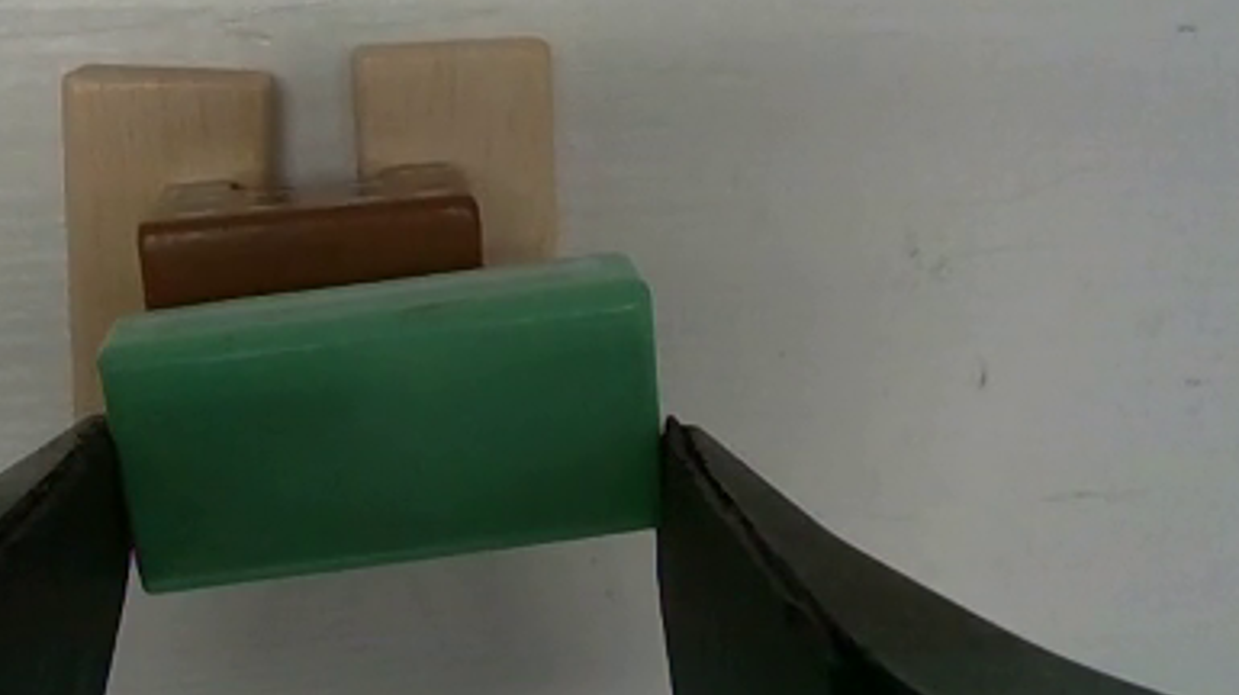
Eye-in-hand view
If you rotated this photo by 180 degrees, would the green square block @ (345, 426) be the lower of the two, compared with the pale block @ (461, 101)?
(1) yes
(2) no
2
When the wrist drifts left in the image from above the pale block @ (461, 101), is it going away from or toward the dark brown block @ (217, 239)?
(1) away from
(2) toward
2
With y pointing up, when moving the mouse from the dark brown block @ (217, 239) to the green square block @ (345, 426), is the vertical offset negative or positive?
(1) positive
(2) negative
2
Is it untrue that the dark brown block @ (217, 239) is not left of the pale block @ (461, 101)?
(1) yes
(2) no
1
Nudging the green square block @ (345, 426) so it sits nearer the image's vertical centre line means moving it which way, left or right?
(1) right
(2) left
1
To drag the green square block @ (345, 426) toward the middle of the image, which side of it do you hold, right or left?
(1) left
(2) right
2
